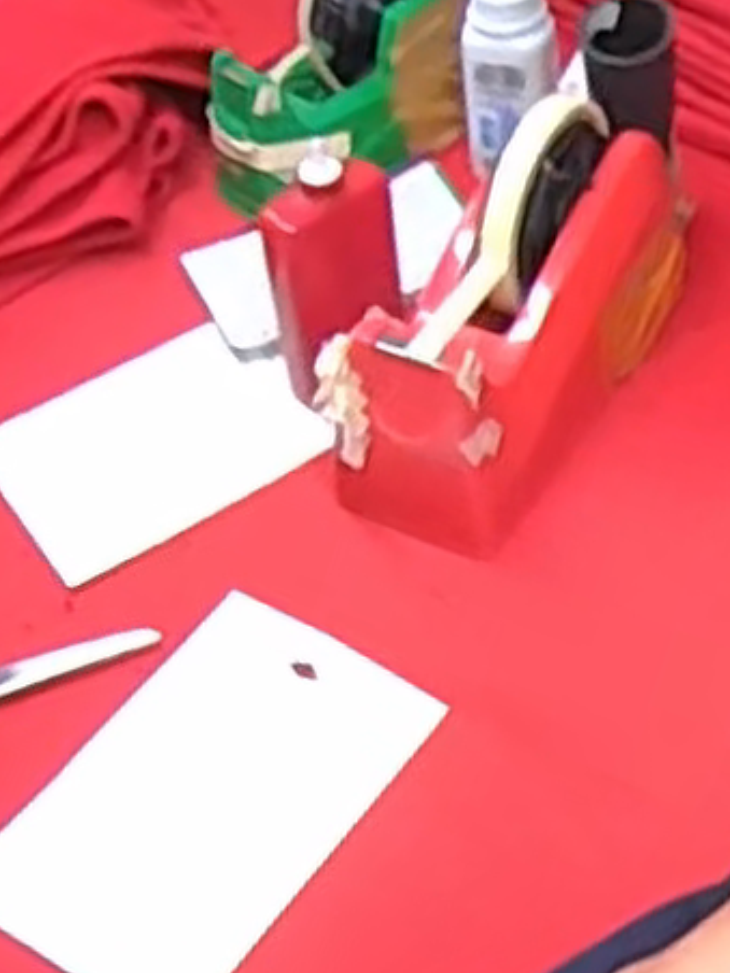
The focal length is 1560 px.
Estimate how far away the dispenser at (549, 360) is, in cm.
64.3
